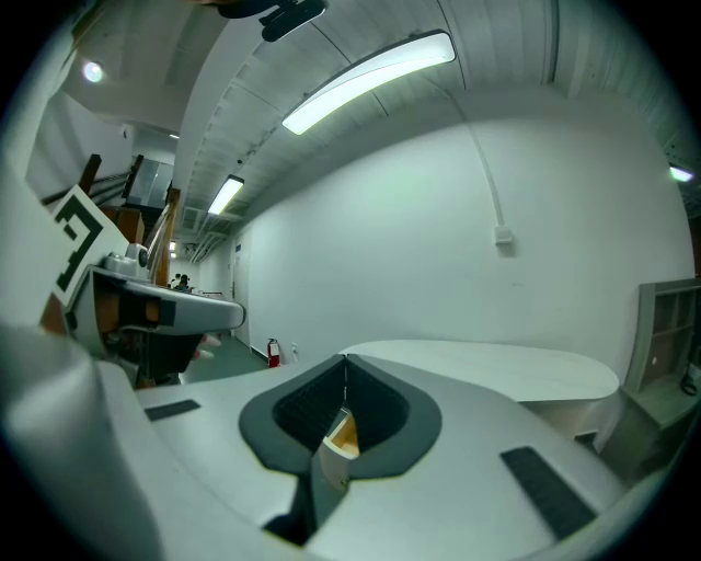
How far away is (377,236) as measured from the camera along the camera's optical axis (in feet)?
3.818

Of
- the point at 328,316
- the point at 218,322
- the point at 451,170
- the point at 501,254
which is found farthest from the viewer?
the point at 328,316

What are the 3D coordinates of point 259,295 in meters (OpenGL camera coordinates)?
(-1.337, -0.289, -2.235)

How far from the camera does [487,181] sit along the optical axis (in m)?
0.733

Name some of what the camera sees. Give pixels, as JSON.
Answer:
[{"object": "drawer", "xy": [338, 435]}]

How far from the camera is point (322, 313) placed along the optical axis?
143.7cm

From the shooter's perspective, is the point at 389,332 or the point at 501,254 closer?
the point at 501,254

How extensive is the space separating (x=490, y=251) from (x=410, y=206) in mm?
567

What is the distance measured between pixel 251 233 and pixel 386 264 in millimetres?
2562

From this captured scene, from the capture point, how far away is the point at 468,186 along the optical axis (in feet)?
2.642

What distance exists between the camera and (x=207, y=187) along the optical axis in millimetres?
2037

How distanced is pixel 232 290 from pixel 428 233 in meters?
3.706

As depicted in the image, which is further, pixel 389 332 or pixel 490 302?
pixel 389 332

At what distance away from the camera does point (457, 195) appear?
2.777ft

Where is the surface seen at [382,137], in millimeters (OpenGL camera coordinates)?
(276, 1186, -1170)

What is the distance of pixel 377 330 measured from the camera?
1116 millimetres

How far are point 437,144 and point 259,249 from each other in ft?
8.263

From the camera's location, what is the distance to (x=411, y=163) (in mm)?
1023
